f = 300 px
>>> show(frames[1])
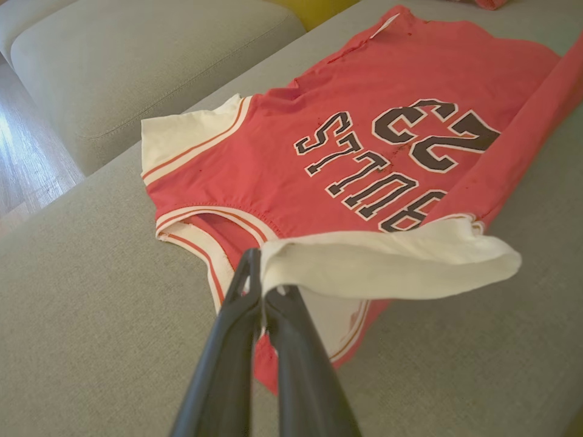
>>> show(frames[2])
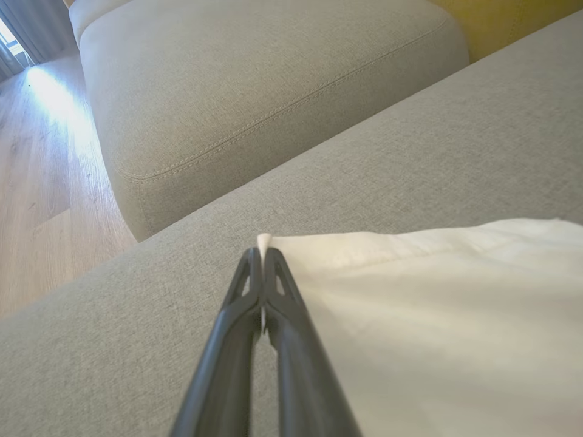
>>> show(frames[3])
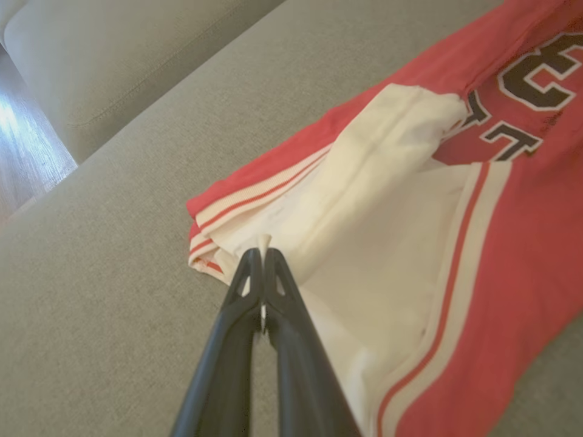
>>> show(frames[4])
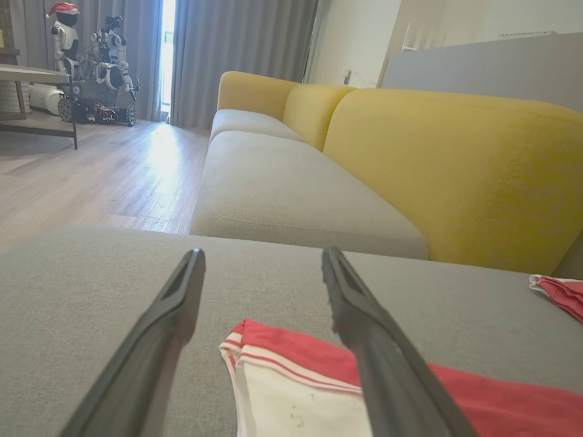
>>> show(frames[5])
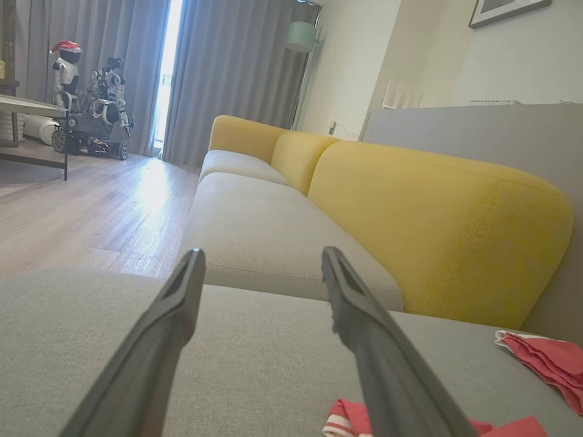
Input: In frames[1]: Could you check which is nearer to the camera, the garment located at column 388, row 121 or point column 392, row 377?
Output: point column 392, row 377
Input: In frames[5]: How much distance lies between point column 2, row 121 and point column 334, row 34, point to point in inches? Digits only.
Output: 118.2
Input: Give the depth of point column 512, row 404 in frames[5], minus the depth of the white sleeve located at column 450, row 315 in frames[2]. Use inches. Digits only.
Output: 9.2
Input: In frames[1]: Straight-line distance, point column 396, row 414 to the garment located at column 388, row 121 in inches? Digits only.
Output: 9.7
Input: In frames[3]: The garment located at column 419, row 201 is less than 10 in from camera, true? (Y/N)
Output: Y
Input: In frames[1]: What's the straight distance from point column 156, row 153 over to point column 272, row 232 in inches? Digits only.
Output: 6.6
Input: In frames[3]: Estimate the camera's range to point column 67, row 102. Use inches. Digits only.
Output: 18.0
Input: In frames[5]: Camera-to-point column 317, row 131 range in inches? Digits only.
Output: 108.7
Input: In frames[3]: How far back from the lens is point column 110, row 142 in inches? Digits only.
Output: 12.4
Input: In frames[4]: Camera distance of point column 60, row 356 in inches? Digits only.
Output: 8.2
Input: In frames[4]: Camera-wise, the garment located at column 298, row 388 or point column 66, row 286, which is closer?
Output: garment located at column 298, row 388
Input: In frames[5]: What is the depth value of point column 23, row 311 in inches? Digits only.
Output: 11.8
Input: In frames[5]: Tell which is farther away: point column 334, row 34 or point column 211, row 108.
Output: point column 211, row 108
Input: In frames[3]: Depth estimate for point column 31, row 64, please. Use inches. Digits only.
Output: 24.2
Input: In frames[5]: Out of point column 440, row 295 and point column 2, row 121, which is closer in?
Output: point column 440, row 295
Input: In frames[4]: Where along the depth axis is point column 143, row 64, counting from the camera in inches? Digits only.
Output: 122.7
